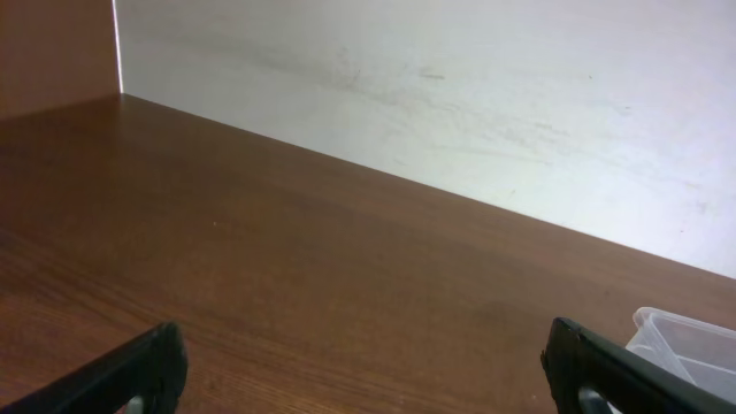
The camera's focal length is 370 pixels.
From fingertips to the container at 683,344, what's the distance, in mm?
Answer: approx. 316 mm
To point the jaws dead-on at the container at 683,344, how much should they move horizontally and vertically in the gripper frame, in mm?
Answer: right: 243 mm, down: 147 mm
